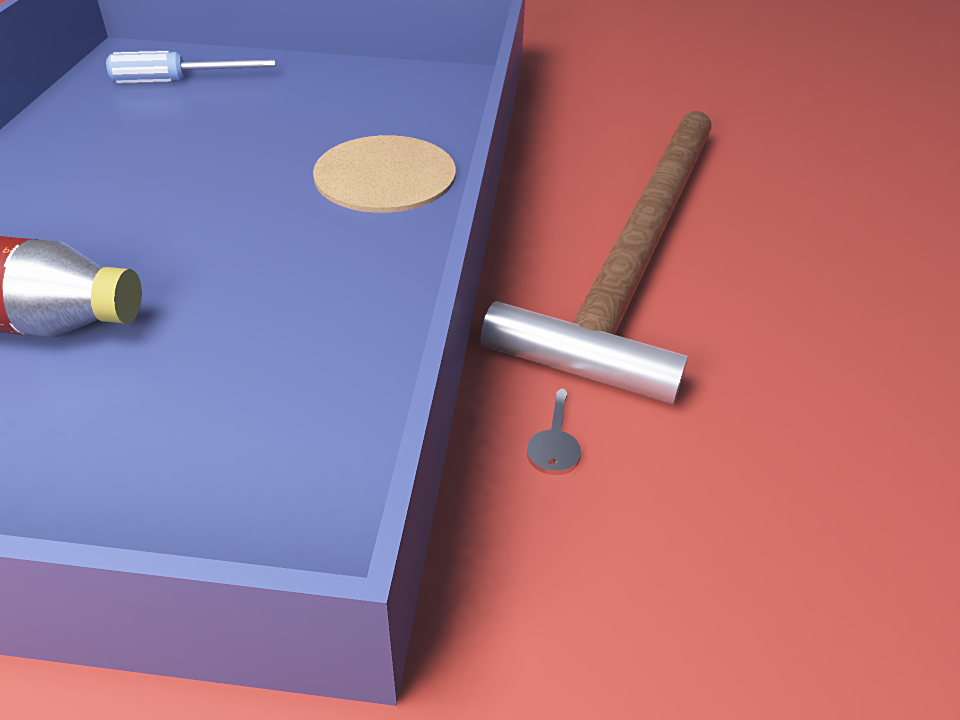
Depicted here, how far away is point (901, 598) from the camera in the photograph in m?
0.356

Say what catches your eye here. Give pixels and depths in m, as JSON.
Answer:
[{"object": "coaster", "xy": [384, 173], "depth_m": 0.595}, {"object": "hammer", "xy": [612, 293], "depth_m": 0.468}]

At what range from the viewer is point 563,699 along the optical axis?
1.048 feet

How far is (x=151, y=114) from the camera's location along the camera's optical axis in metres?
0.661

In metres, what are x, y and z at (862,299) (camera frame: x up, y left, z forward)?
(0.038, -0.239, 0.511)

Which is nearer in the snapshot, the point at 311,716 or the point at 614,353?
the point at 311,716

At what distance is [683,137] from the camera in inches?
23.93

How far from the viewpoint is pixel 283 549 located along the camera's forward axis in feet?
1.191

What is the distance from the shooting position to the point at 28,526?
1.208ft

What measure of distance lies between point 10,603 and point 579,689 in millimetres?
215

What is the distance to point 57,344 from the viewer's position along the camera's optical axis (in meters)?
0.457

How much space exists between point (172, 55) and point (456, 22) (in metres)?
0.245

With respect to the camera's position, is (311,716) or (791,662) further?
(791,662)

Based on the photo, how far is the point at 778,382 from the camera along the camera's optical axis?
17.87 inches

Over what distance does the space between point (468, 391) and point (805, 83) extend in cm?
50.4

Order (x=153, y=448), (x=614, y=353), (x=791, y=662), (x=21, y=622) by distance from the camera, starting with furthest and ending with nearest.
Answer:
(x=614, y=353)
(x=153, y=448)
(x=791, y=662)
(x=21, y=622)

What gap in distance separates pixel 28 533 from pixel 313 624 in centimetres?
16.9

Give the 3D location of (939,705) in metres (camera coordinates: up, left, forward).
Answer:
(-0.136, -0.181, 0.321)
